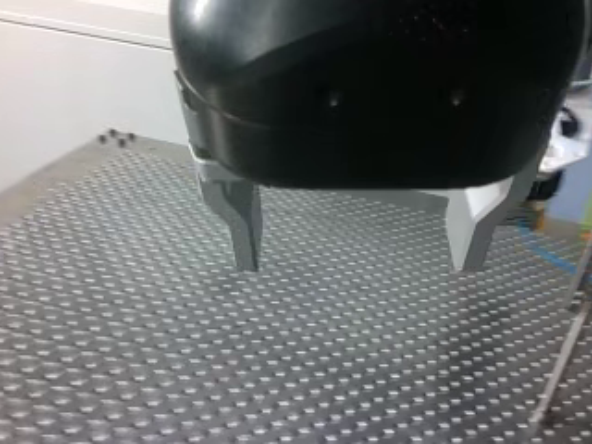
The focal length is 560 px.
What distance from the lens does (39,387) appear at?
0.418 metres

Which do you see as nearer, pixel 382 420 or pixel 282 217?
pixel 382 420

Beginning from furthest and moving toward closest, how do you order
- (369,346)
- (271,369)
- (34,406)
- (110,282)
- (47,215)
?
(47,215)
(110,282)
(369,346)
(271,369)
(34,406)

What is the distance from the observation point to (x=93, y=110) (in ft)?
4.392

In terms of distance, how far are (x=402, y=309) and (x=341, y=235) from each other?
0.144m

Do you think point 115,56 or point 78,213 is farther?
point 115,56

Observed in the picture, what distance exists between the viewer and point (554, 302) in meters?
0.584

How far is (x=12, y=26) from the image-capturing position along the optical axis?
1305 millimetres

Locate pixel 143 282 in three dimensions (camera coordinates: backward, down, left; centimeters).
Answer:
(-54.4, 5.8, 14.7)

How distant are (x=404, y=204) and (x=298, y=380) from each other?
0.370 metres

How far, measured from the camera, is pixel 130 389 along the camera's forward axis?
424 millimetres

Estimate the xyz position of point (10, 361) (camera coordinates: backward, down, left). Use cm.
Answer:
(-43.8, 10.8, 22.0)

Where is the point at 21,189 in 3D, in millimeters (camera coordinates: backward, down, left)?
(-681, -38, 325)

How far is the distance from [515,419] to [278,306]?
225 mm

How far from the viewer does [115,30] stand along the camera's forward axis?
1.268 meters

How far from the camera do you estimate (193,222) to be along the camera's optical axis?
2.138 ft

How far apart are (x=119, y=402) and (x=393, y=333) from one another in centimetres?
24.1

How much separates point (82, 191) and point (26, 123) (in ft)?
2.738

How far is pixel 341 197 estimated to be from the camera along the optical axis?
755 mm

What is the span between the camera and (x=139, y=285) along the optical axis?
0.538 metres

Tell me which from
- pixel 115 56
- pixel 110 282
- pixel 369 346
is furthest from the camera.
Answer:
pixel 115 56

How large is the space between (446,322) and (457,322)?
1.1 centimetres

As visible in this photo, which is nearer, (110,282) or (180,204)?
(110,282)
